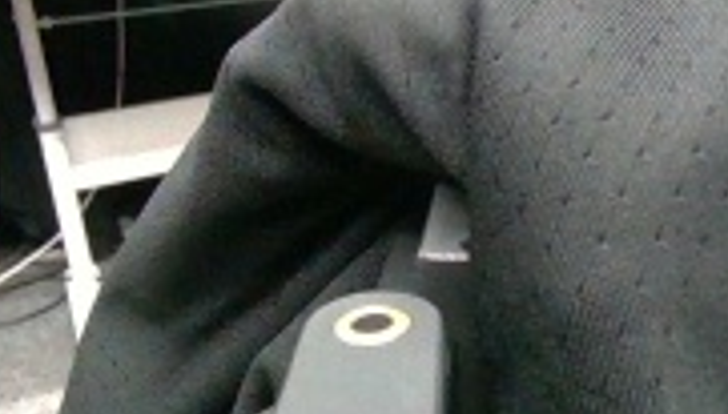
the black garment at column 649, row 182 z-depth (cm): 7.0
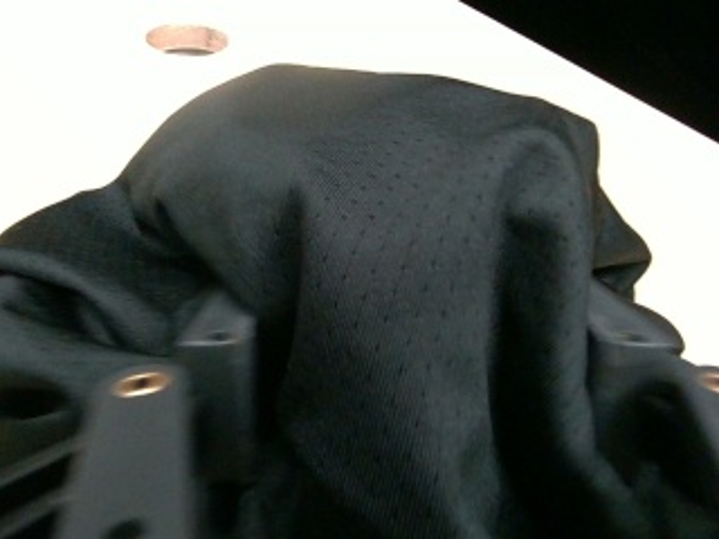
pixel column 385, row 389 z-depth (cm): 7.3
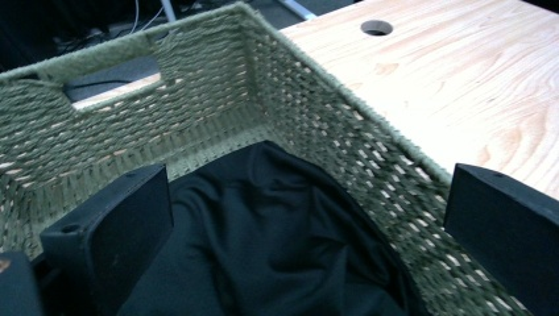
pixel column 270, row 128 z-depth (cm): 38.4
